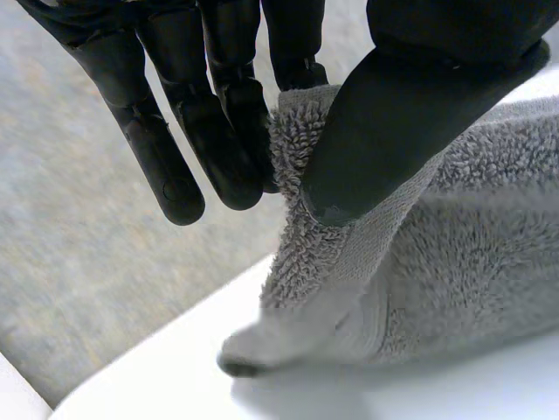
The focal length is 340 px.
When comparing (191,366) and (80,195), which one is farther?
(80,195)

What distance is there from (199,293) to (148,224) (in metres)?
0.150

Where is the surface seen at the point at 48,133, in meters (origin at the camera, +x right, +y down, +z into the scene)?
(-0.354, -0.121, 0.519)

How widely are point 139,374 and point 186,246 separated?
0.209 metres

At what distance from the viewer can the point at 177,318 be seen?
23.60 inches

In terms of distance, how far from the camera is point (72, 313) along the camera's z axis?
551 mm

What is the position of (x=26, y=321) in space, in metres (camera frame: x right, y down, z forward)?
(-0.398, 0.170, 0.532)

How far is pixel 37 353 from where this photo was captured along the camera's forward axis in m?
0.541

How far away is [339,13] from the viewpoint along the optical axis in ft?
2.130

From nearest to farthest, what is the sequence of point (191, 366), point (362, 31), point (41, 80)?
1. point (191, 366)
2. point (41, 80)
3. point (362, 31)

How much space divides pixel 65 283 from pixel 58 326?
0.071 meters

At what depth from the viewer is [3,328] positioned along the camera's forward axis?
20.59 inches

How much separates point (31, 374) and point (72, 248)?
20.9cm

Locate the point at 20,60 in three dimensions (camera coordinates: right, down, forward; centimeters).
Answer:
(-38.2, -22.4, 50.0)

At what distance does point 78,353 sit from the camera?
0.558 metres

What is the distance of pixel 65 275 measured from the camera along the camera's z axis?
0.544 metres

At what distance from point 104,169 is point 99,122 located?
0.073 metres

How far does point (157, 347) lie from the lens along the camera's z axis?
1.758 ft

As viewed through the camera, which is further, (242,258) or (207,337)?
(242,258)

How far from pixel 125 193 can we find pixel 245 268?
9.59 inches

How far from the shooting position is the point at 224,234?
617 mm

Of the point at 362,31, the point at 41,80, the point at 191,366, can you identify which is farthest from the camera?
the point at 362,31
